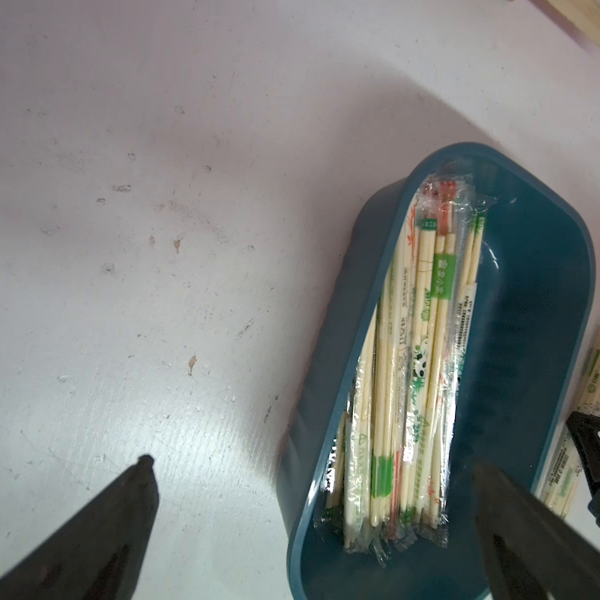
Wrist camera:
Prompt: Is the dark teal storage box at (x=537, y=273) positioned to the left or right of the gripper in this frame? Reply in plain English.
Response: right

Prompt: How far ahead of your fingertips is the dark teal storage box at (x=537, y=273), counting only the way the gripper faces? Reply in plain English.
Response: Still 16.3 cm.

